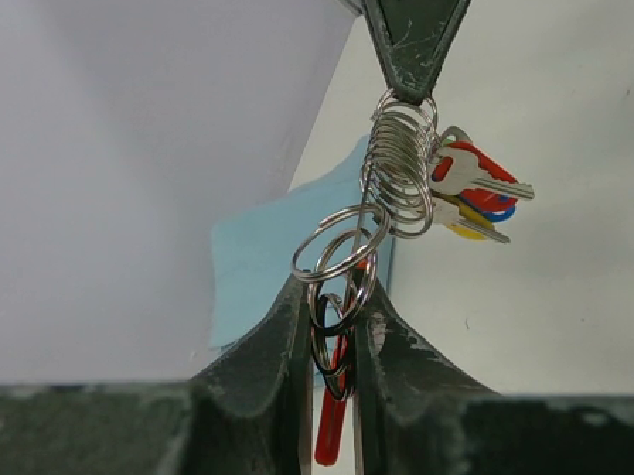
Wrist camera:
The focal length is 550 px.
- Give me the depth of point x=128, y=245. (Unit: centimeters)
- Roughly 68.3 centimeters
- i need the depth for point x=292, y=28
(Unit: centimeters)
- Roughly 83.8 centimeters
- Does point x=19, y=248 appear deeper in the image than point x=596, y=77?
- Yes
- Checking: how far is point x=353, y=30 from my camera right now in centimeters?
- Roughly 86.7 centimeters
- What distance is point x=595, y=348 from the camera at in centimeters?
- Roughly 32.8 centimeters
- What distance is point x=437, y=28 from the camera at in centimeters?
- Roughly 18.9 centimeters
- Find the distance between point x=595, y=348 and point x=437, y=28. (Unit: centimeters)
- Roughly 23.4 centimeters
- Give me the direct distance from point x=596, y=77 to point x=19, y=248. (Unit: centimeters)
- Roughly 59.7 centimeters
